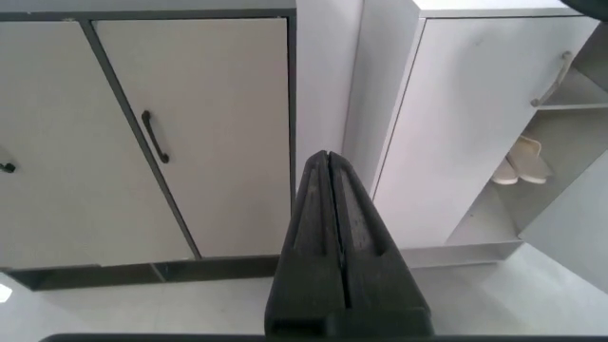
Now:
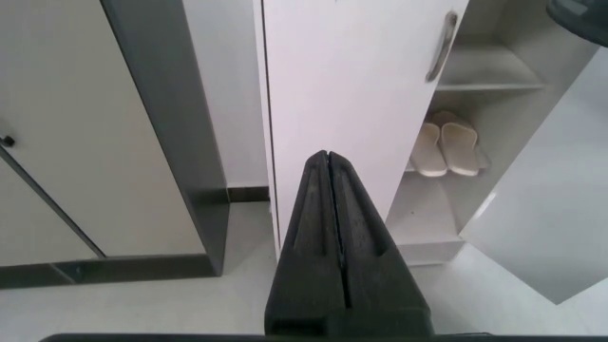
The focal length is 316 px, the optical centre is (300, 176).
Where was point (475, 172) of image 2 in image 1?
[544, 180]
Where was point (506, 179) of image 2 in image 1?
[574, 187]
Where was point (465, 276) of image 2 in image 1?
[517, 274]
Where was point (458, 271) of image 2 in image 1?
[511, 269]
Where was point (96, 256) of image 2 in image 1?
[193, 257]
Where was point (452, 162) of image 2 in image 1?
[522, 171]
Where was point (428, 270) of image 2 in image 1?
[482, 268]
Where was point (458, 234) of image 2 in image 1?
[517, 235]
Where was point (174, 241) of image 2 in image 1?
[269, 244]
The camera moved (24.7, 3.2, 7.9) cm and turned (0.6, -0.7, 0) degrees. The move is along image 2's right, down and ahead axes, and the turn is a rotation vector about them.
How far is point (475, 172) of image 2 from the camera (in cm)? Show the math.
Match in image 1: (544, 180)
Lens distortion: small
With the camera's turn undone = (544, 180) rotated by (-0.6, 0.7, 0) degrees = (550, 183)
Parallax in x = 550 − 475 = 75 px
Pixels from centre = 550 − 300 = 250 px
Depth = (focal length × move right − pixels from centre × move ahead) ÷ parallax = (316 × 24.7 − 250 × 7.9) ÷ 75 = (7805.2 − 1975) ÷ 75 = 5830.2 ÷ 75 = 77.7 cm
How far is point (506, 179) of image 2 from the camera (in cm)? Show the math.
Match in image 1: (574, 187)
Lens distortion: small
With the camera's turn undone = (574, 187) rotated by (-0.6, 0.7, 0) degrees = (581, 190)
Parallax in x = 581 − 506 = 75 px
Pixels from centre = 581 − 300 = 281 px
Depth = (focal length × move right − pixels from centre × move ahead) ÷ parallax = (316 × 24.7 − 281 × 7.9) ÷ 75 = (7805.2 − 2219.9) ÷ 75 = 5585.3 ÷ 75 = 74.5 cm
